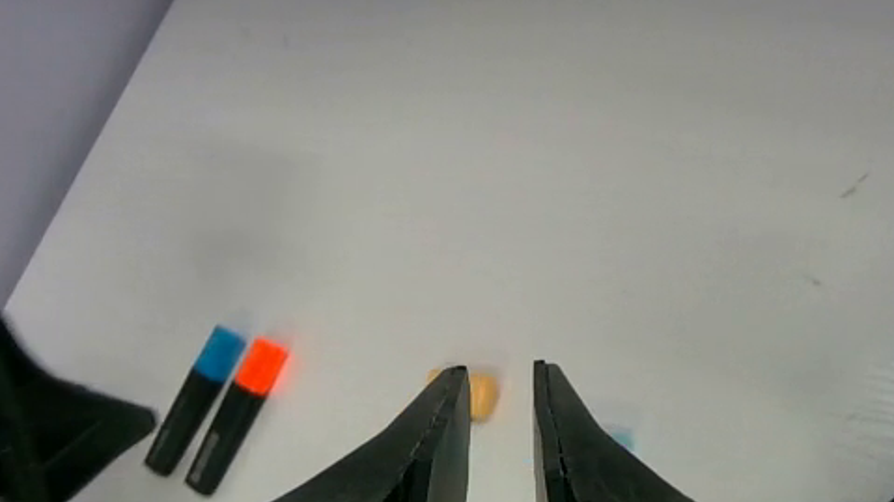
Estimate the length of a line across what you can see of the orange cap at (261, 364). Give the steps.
True span ≈ 3.4 cm
Edge pixels: (249, 390), (274, 341)
Apparent span = √((274 − 249)² + (390 − 341)²) = 55 px
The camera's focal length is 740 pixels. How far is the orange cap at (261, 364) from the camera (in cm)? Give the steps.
Distance from the camera = focal length × true span ÷ apparent span = 740 × 3.4 ÷ 55 = 45.7 cm
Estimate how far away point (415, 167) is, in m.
0.505
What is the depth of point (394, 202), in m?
0.501
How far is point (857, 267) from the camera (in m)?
0.361
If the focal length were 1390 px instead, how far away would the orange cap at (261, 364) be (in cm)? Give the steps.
Distance from the camera = focal length × true span ÷ apparent span = 1390 × 3.4 ÷ 55 = 85.9 cm
